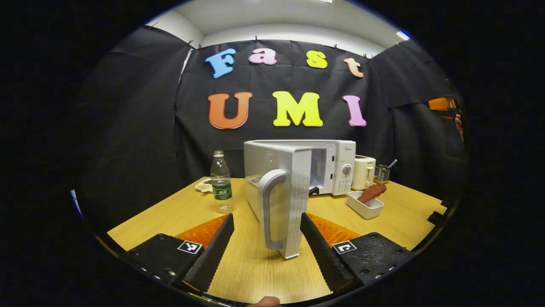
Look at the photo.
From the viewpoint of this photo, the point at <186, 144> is 33.7 inches away.
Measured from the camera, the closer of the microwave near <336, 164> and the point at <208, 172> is the microwave near <336, 164>.
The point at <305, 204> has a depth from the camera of 6.5 inches.
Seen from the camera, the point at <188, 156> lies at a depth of 34.0 inches.
